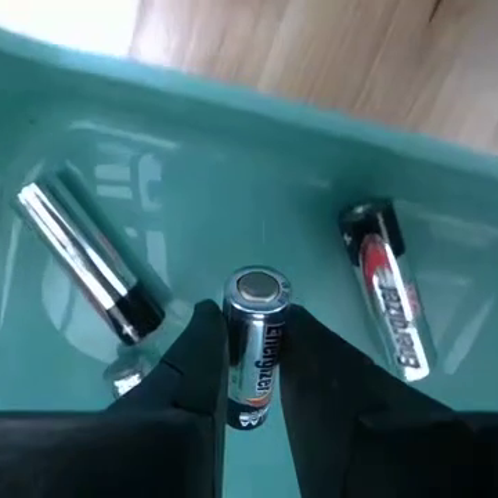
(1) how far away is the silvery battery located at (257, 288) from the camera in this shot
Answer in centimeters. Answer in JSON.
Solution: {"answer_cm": 9.2}
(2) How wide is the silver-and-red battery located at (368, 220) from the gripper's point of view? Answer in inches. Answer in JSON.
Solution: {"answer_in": 0.5}
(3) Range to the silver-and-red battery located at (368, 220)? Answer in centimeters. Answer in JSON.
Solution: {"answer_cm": 11.0}
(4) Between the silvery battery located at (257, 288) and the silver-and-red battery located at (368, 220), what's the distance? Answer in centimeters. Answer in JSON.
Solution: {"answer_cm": 3.8}
